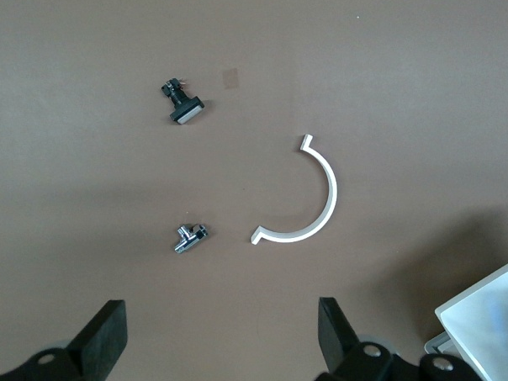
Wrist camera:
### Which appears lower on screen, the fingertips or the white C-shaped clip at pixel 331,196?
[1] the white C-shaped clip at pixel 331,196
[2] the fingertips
2

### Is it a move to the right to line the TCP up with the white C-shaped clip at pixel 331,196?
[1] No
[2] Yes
2

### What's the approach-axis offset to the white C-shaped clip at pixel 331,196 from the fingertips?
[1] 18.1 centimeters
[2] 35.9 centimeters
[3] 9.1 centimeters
2

